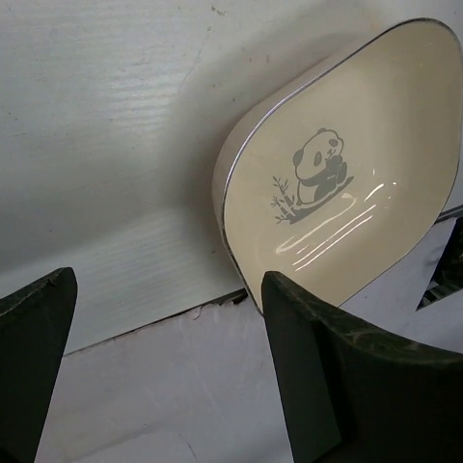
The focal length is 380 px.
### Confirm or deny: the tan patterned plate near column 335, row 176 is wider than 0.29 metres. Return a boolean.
false

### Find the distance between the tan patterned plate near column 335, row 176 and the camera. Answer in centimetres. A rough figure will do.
23

